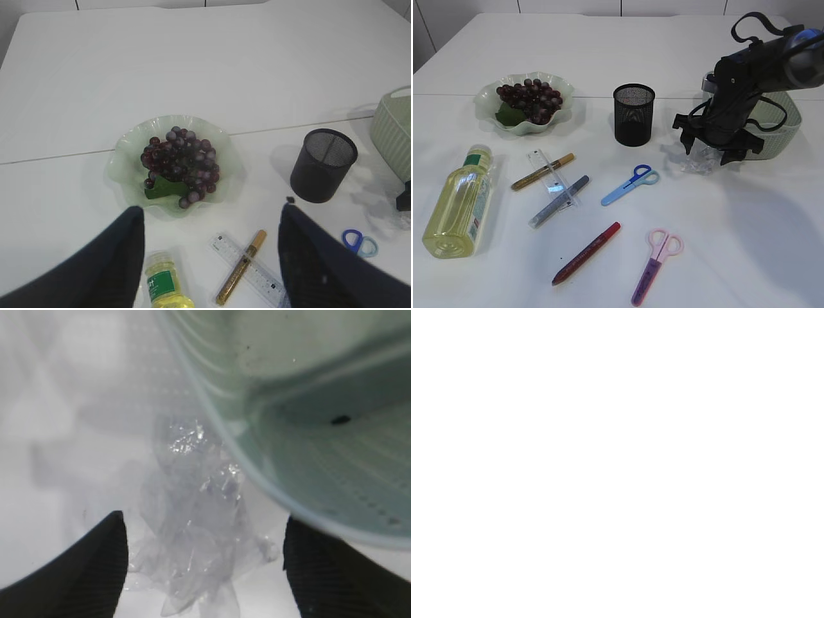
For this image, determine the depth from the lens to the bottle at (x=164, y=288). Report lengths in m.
Around 0.399 meters.
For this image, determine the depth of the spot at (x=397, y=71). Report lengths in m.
Around 0.821 meters.
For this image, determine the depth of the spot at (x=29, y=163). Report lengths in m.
Around 0.587 meters.
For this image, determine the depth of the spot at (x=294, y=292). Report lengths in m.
Around 0.102 meters.
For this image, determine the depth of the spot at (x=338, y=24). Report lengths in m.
Around 0.973 meters.
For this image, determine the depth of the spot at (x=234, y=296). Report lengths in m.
Around 0.443 meters.
